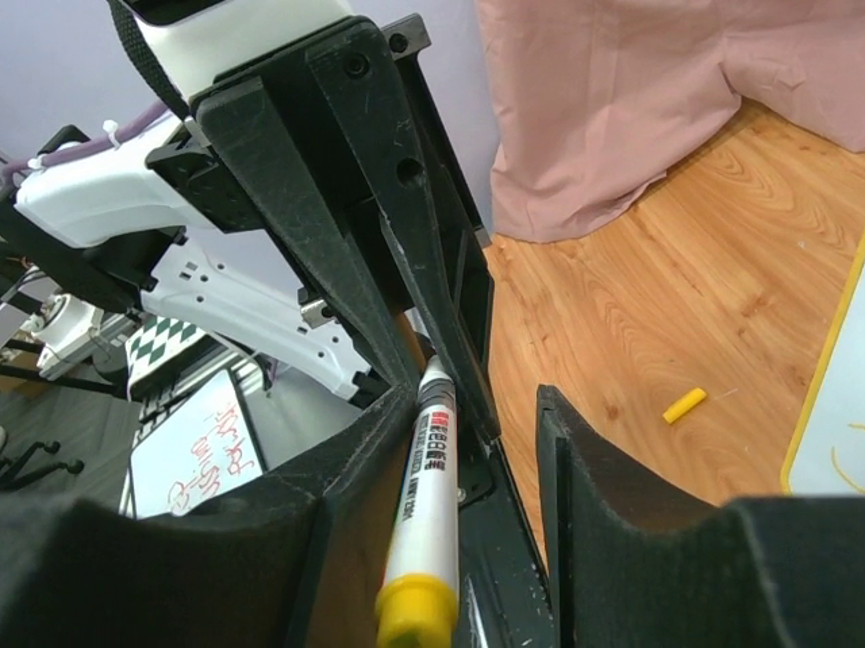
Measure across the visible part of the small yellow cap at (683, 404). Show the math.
Real span ~ 4.3 cm
Edge pixels: (664, 419), (703, 390)
Apparent span = sqrt((703 - 664)**2 + (419 - 390)**2) = 49 px
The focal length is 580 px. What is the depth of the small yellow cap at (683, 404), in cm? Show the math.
Depth = focal length * real span / apparent span = 580 * 4.3 / 49 = 50.9 cm
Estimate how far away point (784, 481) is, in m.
0.415
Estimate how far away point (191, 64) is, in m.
0.166
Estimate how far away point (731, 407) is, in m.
0.504
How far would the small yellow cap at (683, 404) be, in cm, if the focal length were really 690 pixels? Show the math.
Depth = focal length * real span / apparent span = 690 * 4.3 / 49 = 60.6 cm
